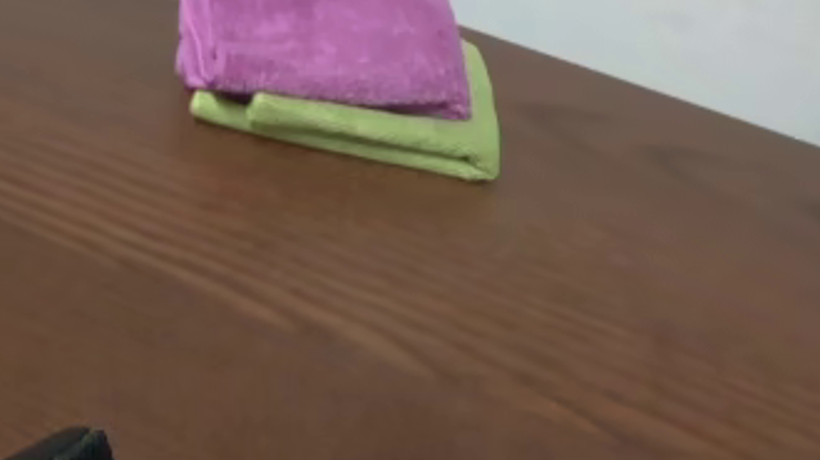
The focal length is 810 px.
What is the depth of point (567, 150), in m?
0.511
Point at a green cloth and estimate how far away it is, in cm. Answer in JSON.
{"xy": [431, 142], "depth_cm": 43.7}
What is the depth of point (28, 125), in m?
0.392
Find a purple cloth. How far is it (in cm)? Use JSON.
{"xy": [314, 28], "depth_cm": 44.9}
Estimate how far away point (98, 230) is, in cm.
34.6
